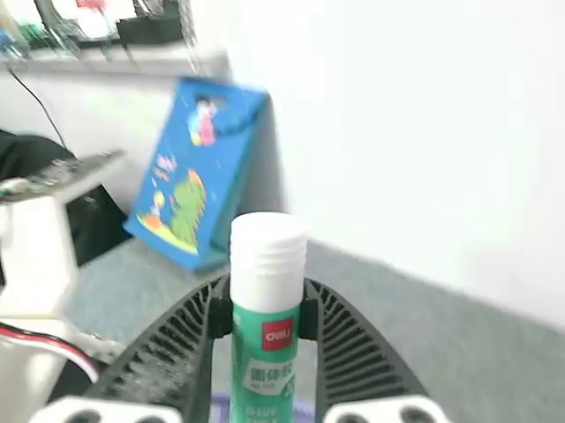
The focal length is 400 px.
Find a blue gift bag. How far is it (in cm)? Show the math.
Position in the image: (187, 202)
Edges: (172, 258), (215, 83)
Size in pixels = √((215 − 172)² + (258 − 83)²) = 180 px
Physical size ≈ 26.5 cm
Distance = focal length × physical size ÷ size in pixels = 400 × 26.5 ÷ 180 = 58.9 cm
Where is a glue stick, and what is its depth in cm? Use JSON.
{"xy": [267, 256], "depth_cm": 10.8}
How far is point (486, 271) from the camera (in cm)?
44.6
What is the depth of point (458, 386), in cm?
36.8
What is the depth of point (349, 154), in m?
0.50
